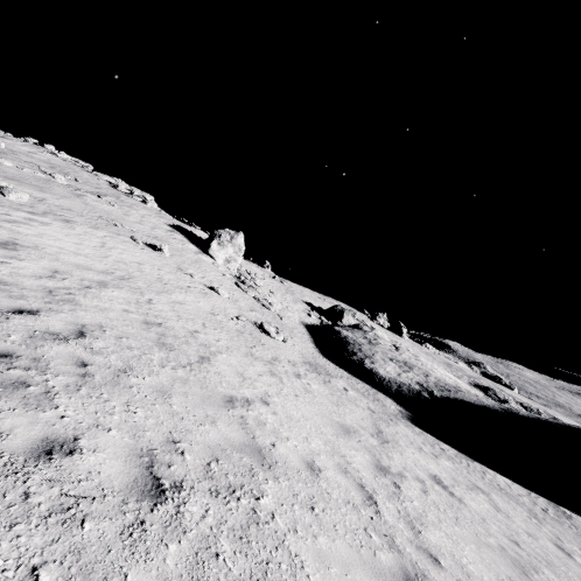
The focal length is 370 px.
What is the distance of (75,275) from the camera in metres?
11.0

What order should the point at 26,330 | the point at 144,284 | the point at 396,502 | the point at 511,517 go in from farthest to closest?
the point at 144,284 > the point at 511,517 > the point at 396,502 > the point at 26,330

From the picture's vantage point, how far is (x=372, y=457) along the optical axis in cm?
903

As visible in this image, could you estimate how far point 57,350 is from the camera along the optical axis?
230 inches

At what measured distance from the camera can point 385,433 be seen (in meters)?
12.4

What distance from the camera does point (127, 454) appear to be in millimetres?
4239

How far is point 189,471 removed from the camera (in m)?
4.52

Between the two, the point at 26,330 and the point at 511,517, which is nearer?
the point at 26,330

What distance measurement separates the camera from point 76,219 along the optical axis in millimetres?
18025

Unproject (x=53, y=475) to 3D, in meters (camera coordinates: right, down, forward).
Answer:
(-2.15, 1.66, 3.40)

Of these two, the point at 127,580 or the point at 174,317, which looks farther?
the point at 174,317

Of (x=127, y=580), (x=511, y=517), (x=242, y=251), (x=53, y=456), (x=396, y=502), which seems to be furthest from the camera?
(x=242, y=251)

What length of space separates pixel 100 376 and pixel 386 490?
5.55m

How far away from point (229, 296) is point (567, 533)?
16.4 metres

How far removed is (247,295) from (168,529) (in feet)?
73.0

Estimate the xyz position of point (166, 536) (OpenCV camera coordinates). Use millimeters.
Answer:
(-1107, 2158, 3411)

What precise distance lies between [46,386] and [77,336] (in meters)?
2.28

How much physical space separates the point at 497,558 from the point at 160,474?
6280 mm

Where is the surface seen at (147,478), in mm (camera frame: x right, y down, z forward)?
(-1515, 1973, 4015)

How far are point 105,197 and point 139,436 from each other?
28.5 metres

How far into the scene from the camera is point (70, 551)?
2.81 metres

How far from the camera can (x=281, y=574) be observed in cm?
368

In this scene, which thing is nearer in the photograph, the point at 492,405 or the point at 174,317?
the point at 174,317
